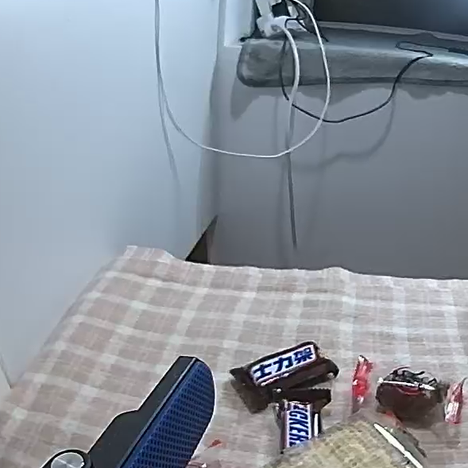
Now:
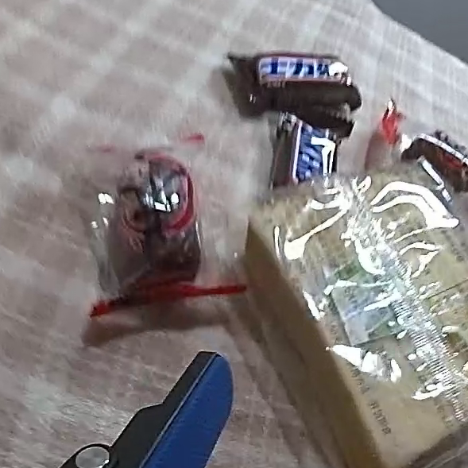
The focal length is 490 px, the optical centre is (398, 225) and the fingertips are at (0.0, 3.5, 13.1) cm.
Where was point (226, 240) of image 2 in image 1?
out of view
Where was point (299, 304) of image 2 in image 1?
out of view
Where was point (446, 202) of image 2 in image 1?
[382, 435]
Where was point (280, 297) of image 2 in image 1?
out of view
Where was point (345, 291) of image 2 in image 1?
out of view
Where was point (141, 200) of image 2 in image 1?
out of view
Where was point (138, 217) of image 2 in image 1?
out of view
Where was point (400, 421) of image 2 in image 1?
out of view
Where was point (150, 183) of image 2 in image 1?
out of view
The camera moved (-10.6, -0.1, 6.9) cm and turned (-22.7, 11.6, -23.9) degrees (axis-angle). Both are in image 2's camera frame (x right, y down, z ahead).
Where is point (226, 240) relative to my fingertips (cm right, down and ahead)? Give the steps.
In image 1: out of view, so can't triangulate
Depth by eye ≈ 18.7 cm
Right of the camera ≈ -6.9 cm
Down from the camera ≈ 0.6 cm
Offset = (right, down, depth) − fingertips = (-6.9, 0.6, 18.7) − (0.0, 3.5, 13.1) = (-6.9, -2.9, 5.6) cm
Between the fingers? no
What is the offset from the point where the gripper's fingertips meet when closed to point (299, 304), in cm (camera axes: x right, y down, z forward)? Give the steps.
In image 1: out of view, so can't triangulate
Depth by eye ≈ 15.7 cm
Right of the camera = (x − centre x) × depth ÷ focal length = (299 − 398) × 15.7 ÷ 490 = -3.2 cm
Down from the camera = (y − centre y) × depth ÷ focal length = (304 − 225) × 15.7 ÷ 490 = 2.5 cm
Offset = (right, down, depth) − fingertips = (-3.2, 2.5, 15.7) − (0.0, 3.5, 13.1) = (-3.2, -1.0, 2.6) cm
Between the fingers? no
